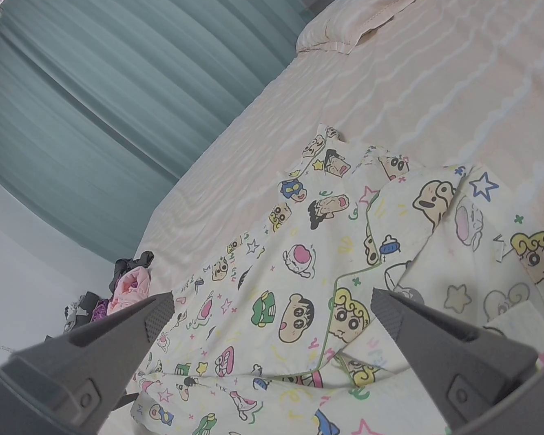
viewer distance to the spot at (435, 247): 15.9 cm.
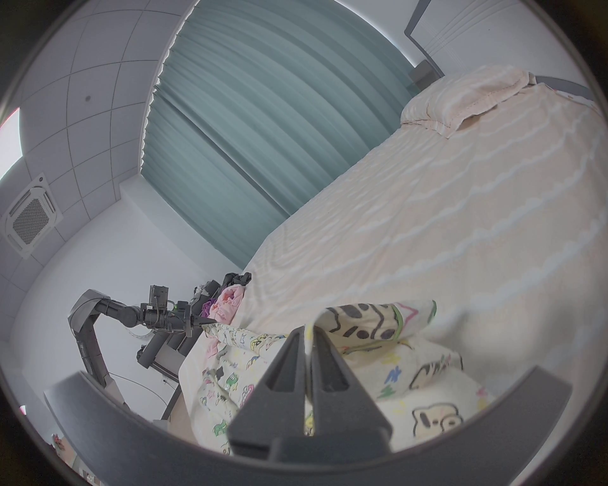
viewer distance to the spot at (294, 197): 164.2 cm.
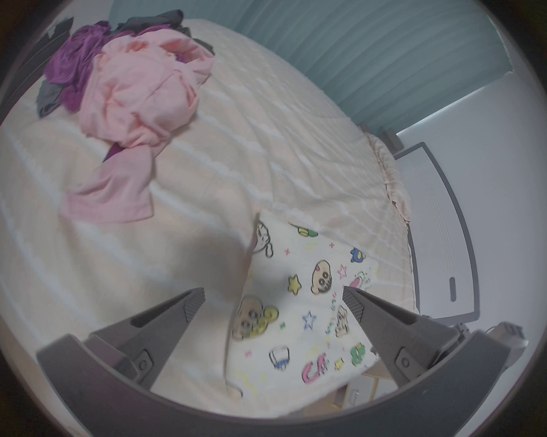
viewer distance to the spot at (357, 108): 109.5 cm.
